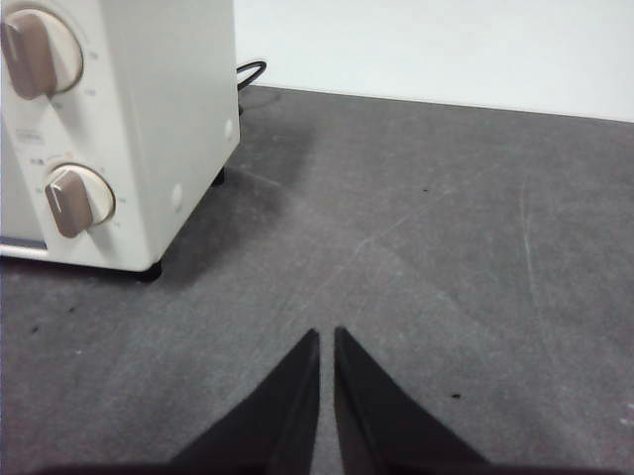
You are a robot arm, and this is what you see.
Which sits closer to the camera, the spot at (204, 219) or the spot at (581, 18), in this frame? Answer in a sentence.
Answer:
The spot at (204, 219) is the nearer one.
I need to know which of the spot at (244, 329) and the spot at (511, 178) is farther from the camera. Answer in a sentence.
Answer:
It's the spot at (511, 178).
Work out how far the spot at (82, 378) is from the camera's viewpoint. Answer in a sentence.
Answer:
That's 9.4 inches.
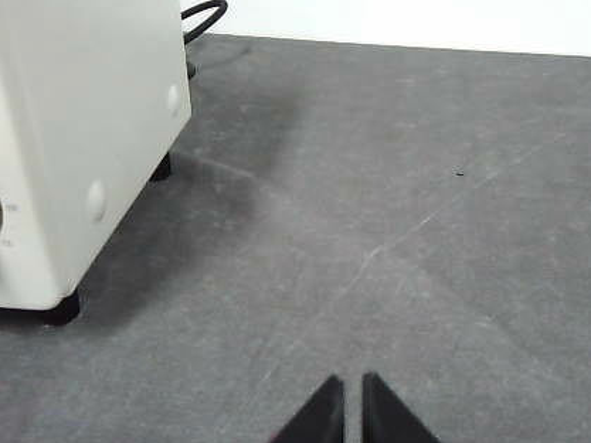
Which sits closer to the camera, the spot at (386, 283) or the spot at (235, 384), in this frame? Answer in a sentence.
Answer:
The spot at (235, 384) is the nearer one.
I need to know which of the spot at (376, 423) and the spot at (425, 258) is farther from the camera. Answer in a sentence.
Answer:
It's the spot at (425, 258).
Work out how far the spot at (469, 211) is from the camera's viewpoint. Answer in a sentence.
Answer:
That's 15.5 inches.
